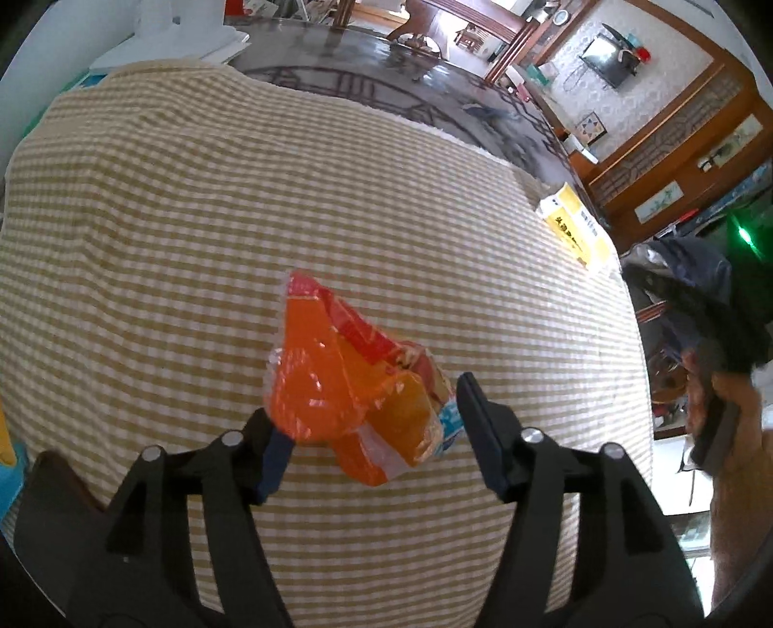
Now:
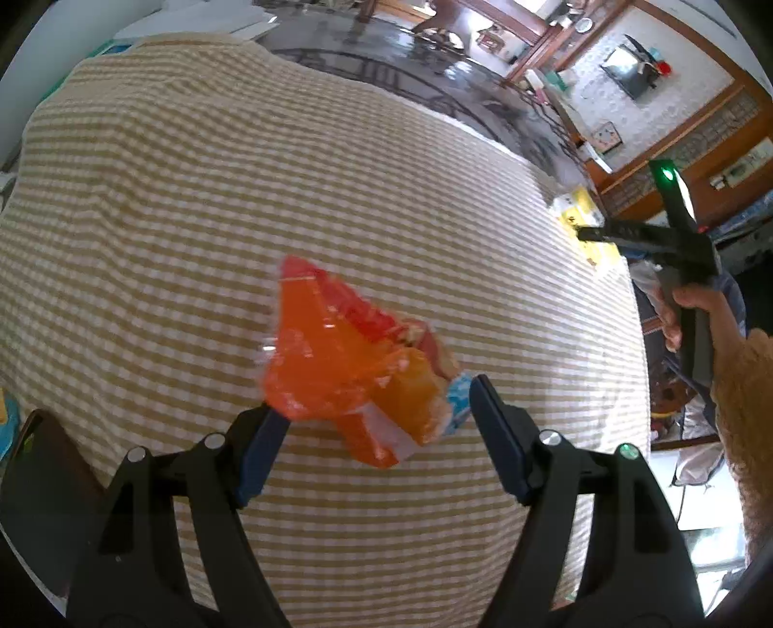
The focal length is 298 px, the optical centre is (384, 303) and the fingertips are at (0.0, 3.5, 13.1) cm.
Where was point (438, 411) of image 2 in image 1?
[431, 433]
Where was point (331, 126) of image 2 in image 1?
[308, 147]
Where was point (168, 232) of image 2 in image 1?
[153, 270]
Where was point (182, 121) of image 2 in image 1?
[159, 155]
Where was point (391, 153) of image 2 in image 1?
[369, 170]
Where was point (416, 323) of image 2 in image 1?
[413, 346]
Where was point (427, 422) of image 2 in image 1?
[420, 444]
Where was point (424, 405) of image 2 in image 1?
[417, 427]
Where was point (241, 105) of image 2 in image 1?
[217, 132]
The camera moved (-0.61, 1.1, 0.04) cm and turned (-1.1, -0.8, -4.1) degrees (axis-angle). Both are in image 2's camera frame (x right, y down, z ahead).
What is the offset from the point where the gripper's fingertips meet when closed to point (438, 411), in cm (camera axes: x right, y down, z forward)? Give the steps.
Match in image 1: (431, 433)
Lens distortion: too large to triangulate
Depth ≈ 11.8 cm
Right of the camera ≈ 2.3 cm
Down from the camera ≈ 4.6 cm
Offset = (right, down, depth) - fingertips = (2.3, 4.6, 11.8) - (0.0, 3.5, 13.1) = (2.3, 1.1, -1.3) cm
Would closing now pinch that exact spot? maybe
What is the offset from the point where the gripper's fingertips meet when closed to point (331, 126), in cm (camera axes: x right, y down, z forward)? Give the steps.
Match in image 1: (308, 147)
Lens distortion: too large to triangulate
Depth ≈ 21.8 cm
Right of the camera ≈ -4.5 cm
Down from the camera ≈ -15.0 cm
Offset = (right, down, depth) - fingertips = (-4.5, -15.0, 21.8) - (0.0, 3.5, 13.1) = (-4.5, -18.5, 8.7) cm
Would closing now pinch that exact spot? no
